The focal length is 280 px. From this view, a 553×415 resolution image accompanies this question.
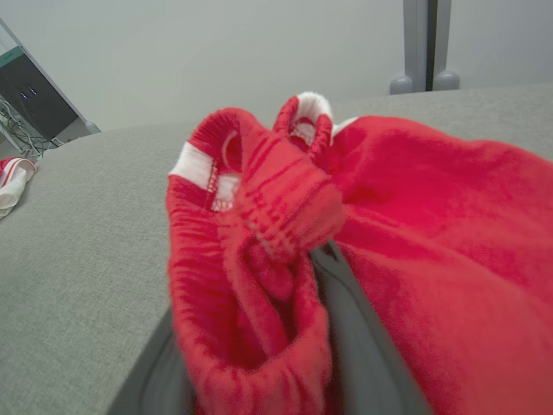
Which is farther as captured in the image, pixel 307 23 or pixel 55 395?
pixel 307 23

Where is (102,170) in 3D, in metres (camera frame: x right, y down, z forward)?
(-0.206, -0.044, 0.327)

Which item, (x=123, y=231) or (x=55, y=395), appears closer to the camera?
(x=55, y=395)

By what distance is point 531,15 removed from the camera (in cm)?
35.6

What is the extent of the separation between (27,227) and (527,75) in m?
0.69

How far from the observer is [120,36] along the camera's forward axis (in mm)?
619

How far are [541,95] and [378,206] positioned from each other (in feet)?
0.57

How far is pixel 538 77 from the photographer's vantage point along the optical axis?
0.40 m

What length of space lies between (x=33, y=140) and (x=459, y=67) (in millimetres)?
2162

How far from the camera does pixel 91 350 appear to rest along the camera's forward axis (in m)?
0.15

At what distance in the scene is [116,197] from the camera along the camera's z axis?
0.872ft

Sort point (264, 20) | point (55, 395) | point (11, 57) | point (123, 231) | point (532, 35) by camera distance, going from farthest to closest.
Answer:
point (11, 57), point (264, 20), point (532, 35), point (123, 231), point (55, 395)

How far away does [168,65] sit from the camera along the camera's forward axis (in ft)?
2.08

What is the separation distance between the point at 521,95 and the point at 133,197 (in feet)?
1.06

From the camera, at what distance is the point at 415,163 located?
12.7 cm

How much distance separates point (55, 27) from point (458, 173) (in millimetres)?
933

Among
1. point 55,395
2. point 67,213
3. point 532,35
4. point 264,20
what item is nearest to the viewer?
point 55,395

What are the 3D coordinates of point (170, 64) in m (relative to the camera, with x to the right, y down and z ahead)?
(-0.241, -0.327, 0.630)

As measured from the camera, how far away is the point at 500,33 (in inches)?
15.12

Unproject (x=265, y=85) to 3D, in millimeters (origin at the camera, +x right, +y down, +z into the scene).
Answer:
(-24, -257, 585)

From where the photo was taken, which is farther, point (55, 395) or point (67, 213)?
point (67, 213)

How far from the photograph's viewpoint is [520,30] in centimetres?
37.2

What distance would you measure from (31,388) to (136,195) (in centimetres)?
15.3
